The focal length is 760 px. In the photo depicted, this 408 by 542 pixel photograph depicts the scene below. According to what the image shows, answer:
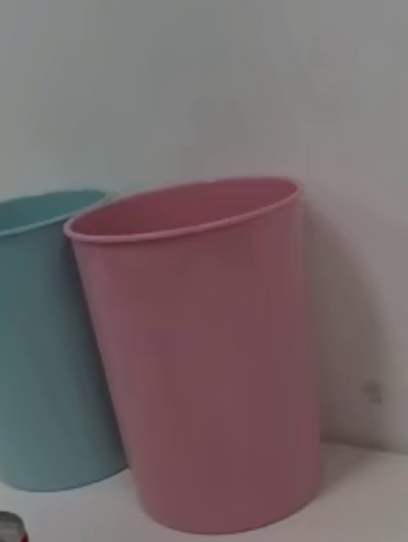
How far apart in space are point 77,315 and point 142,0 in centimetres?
24.0

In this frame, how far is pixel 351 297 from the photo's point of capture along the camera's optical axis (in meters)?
0.579

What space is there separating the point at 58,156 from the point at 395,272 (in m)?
0.320

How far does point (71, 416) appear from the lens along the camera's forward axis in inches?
23.62

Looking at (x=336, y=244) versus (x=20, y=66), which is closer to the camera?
(x=336, y=244)

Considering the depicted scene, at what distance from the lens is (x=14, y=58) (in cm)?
68.8

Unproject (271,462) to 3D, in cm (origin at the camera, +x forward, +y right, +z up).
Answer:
(51.4, 4.7, -13.3)

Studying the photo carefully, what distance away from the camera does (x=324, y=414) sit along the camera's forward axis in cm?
62.5

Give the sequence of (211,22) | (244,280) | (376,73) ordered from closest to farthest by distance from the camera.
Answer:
(244,280) < (376,73) < (211,22)

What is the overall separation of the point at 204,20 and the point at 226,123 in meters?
0.073

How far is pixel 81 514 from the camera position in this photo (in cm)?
57.2

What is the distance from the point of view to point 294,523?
52.2 centimetres

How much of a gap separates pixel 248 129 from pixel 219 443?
23.6 cm

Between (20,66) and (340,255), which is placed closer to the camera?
(340,255)

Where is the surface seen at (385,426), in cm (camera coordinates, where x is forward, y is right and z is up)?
(59.7, 14.5, -12.4)

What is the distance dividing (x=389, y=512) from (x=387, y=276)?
0.169 metres

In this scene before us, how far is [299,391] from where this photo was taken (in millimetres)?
523

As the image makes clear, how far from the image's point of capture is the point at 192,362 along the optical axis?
1.596 ft

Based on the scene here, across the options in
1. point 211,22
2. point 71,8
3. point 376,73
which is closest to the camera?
point 376,73

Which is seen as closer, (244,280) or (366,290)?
(244,280)

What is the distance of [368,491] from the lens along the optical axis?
54.7 centimetres

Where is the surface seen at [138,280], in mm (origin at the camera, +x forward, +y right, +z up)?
(472, -41, -7)

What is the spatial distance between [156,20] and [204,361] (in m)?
0.272
